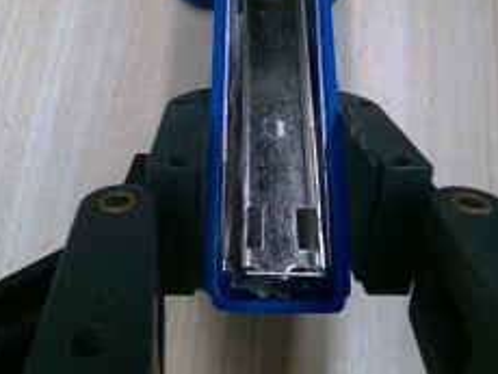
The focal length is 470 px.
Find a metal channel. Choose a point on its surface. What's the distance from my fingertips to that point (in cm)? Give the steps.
Where the fingertips would meet: at (280, 140), depth ≈ 11.2 cm
Metal channel: at (273, 212), depth ≈ 8.4 cm
Ahead = object depth − fingertip depth = 8.4 − 11.2 = -2.8 cm
Right of the fingertips ≈ -0.4 cm
Down from the fingertips ≈ 1.2 cm
Distance = √(ahead² + right² + down²) = √((-2.8)² + (-0.4)² + 1.2²) = 3.1 cm
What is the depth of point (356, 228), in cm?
8.1
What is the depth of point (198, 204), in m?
0.075
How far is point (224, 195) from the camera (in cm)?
8.5
